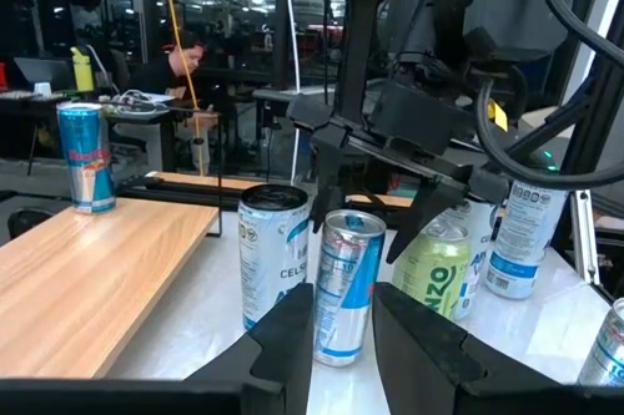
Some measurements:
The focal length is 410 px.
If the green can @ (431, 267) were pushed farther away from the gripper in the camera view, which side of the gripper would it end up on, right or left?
right
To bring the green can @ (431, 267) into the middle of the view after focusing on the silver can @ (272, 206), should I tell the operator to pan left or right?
right
